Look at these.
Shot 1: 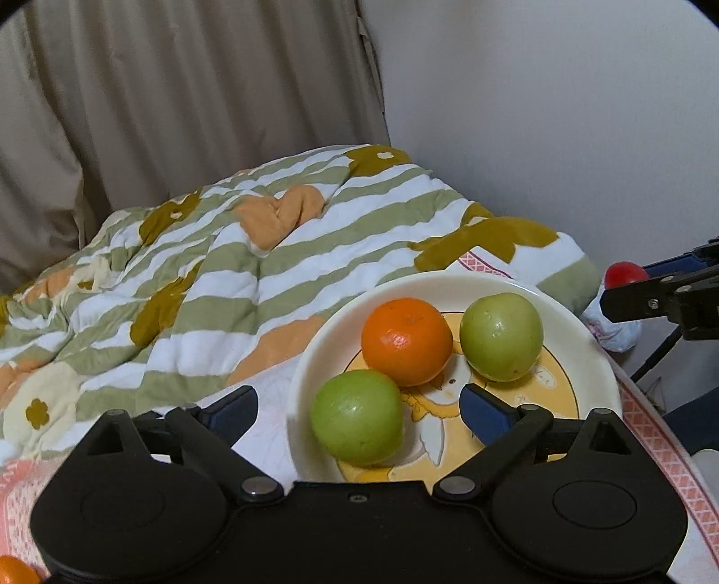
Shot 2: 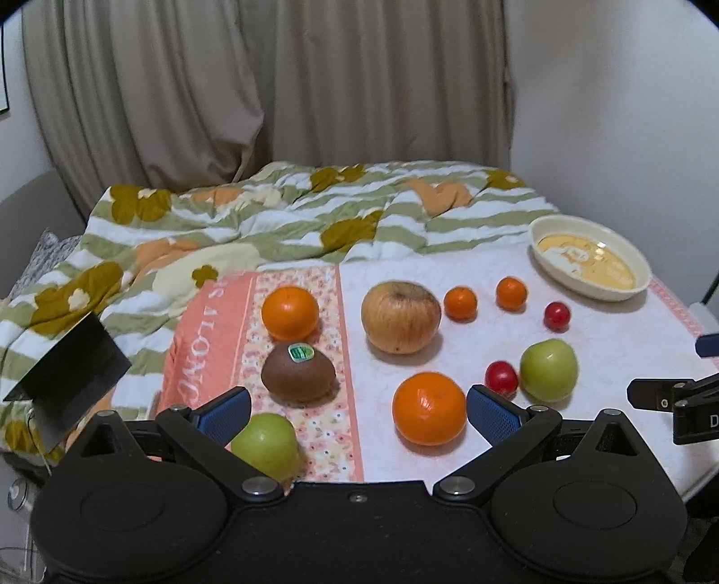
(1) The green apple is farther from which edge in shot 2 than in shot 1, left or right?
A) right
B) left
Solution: B
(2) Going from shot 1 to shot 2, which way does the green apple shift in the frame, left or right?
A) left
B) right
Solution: B
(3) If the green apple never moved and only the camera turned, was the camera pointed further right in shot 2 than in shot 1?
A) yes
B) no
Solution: B
